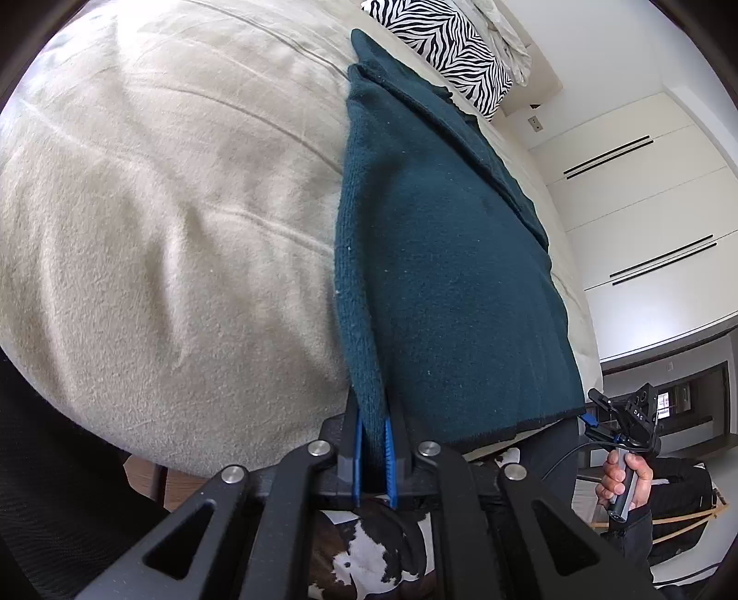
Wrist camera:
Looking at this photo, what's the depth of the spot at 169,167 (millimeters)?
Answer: roughly 79 mm
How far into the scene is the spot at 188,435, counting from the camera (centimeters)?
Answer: roughly 6.8 cm
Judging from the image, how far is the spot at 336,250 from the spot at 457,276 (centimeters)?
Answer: roughly 10.6 cm
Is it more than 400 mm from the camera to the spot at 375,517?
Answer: no
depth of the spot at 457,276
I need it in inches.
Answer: roughly 7.6 in
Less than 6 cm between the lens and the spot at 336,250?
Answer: no
